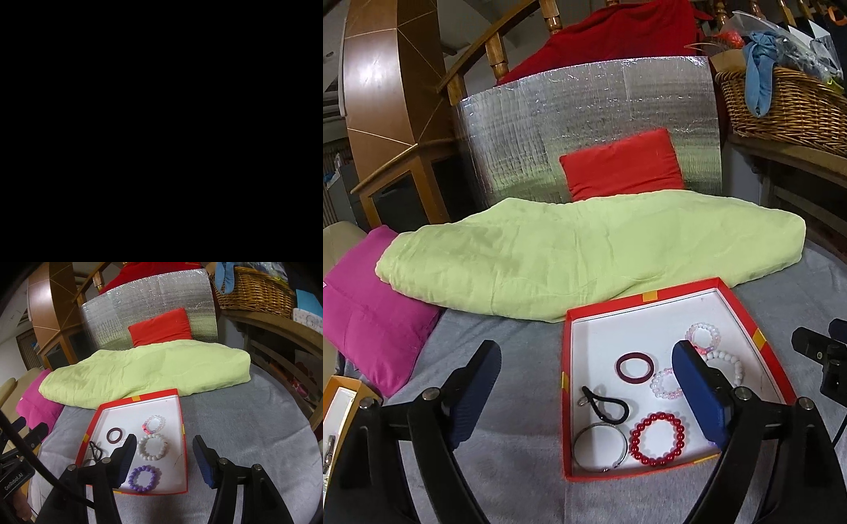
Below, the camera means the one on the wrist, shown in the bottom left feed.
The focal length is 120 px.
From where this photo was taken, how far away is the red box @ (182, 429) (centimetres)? 24.5 cm.
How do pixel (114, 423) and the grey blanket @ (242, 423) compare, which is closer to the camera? The grey blanket @ (242, 423).
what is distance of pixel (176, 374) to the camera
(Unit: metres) 0.363 m.
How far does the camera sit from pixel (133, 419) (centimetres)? 33.4 cm.
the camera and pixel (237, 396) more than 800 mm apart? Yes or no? No.
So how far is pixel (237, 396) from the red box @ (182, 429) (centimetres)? 20.8 cm.
